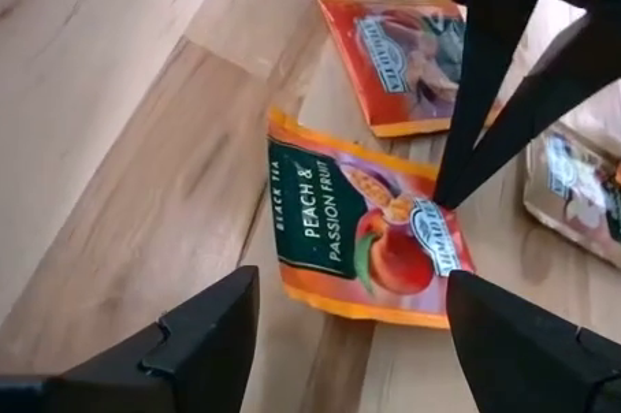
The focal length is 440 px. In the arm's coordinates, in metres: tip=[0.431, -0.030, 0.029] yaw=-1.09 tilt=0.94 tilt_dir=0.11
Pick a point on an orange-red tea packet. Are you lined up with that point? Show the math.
Orange-red tea packet: pixel (370, 244)
Going straight down, the gripper lands at: (333, 309)
Gap right in the picture ≈ 0.011 m
Gap up in the picture ≈ 0.020 m
Picture right, in the arm's axes = (cos(yaw), sin(yaw)) = (cos(-1.09), sin(-1.09)) = (0.462, -0.887)
Picture up, in the arm's axes = (-sin(yaw), cos(yaw)) = (0.887, 0.462)
Move = gap right × picture right + gap up × picture up = 0.011 × (0.462, -0.887) + 0.020 × (0.887, 0.462) = (0.023, -0.001) m
New position = tip + move = (0.431, -0.030) + (0.023, -0.001) = (0.454, -0.031) m
Length of the move = √(0.023² + (-0.001)²) = 0.023 m
Lined up (within 0.02 m)? 0.023 ≥ 0.02, so no
